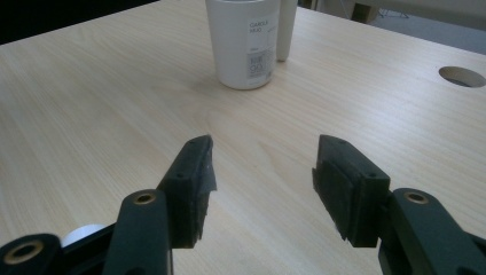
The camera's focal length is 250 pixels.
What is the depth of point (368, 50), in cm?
35.5
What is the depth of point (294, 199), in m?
0.19
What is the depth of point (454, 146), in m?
0.22
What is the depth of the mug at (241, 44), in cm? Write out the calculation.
Real span ≈ 6.6 cm
Opposite edges: (212, 44), (275, 44)
Span in pixels = 275 - 212 = 63 px
Depth = focal length · real span / span in pixels = 250 · 6.6 / 63 = 26.2 cm
